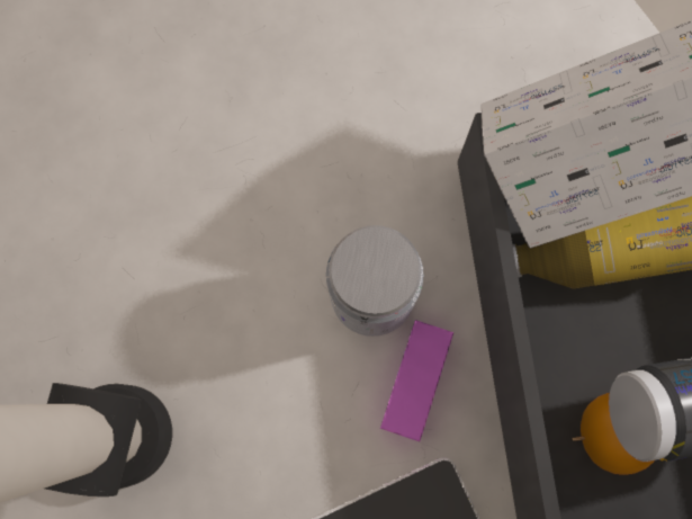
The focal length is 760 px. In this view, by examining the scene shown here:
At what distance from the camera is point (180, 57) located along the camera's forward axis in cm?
75.0

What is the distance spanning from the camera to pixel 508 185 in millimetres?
554

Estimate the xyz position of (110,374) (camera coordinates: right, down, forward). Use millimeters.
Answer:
(-211, 103, 689)

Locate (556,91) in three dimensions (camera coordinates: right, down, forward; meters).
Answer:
(0.154, -0.123, 0.551)

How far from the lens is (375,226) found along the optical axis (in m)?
0.583

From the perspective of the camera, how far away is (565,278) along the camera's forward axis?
64.1 cm

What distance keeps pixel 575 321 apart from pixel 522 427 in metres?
0.148

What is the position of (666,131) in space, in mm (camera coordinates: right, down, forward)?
(220, -88, 511)

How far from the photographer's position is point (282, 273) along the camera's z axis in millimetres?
704

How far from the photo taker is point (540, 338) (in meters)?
0.684

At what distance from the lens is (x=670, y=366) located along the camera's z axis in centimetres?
56.2

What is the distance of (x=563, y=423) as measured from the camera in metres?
0.669

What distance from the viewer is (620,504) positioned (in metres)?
0.654
